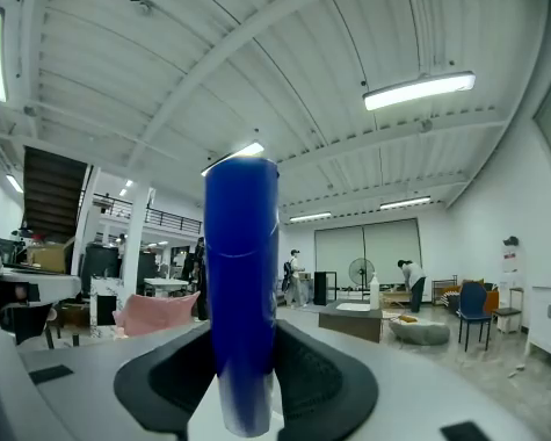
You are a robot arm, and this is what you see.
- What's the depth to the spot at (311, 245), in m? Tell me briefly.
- The spot at (311, 245) sits 5.639 meters from the camera.
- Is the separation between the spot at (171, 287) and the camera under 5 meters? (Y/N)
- Y
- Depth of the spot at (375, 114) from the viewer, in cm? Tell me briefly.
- In camera coordinates, the spot at (375, 114) has a depth of 193.6 centimeters.
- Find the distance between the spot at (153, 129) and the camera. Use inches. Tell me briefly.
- From the lens, the spot at (153, 129) is about 69.2 inches away.
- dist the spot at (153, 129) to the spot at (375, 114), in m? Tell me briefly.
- The straight-line distance between the spot at (153, 129) and the spot at (375, 114) is 2.779 meters.
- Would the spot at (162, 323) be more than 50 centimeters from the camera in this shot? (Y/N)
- Y
